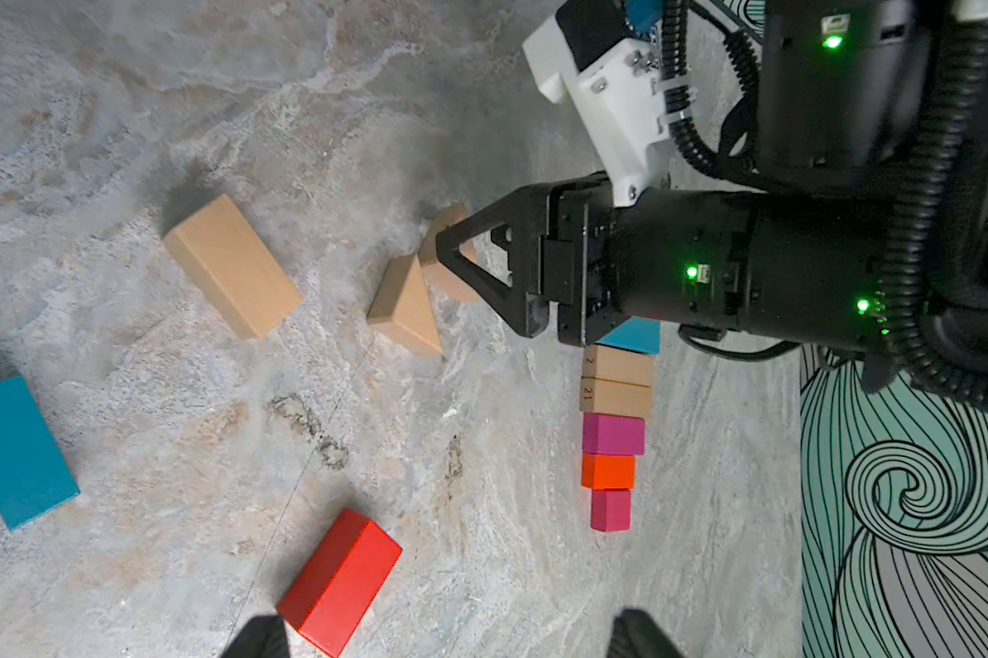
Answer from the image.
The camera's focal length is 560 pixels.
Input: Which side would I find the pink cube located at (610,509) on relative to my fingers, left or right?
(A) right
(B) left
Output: A
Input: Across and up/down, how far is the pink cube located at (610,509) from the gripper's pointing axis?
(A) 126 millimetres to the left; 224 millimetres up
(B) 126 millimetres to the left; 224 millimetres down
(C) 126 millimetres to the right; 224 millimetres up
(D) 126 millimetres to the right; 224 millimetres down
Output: D
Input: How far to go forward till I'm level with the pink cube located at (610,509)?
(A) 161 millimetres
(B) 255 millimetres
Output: B
